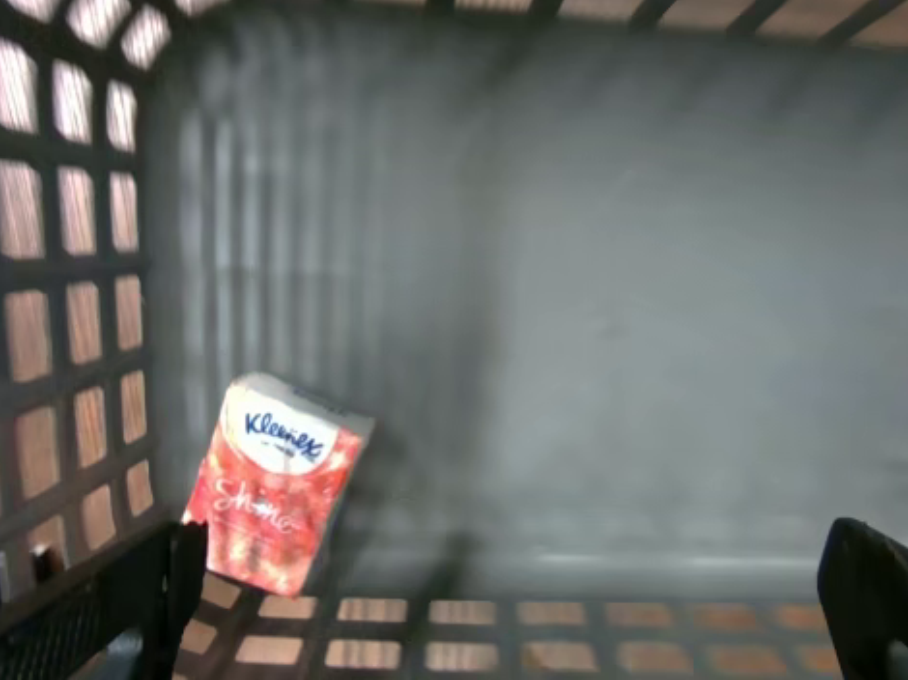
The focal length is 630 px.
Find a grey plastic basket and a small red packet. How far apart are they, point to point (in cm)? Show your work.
Grey plastic basket: at (690, 263), depth ≈ 25.5 cm
Small red packet: at (286, 447), depth ≈ 22.4 cm
Gap across the image ≈ 16.8 cm
Depth gap = 25.5 − 22.4 = 3.1 cm
Total distance = √(gap across the image² + depth gap²) = √(16.8² + 3.1²) = 17.1 cm
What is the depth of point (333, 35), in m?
0.226
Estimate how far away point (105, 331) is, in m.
0.207
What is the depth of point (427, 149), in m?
0.237
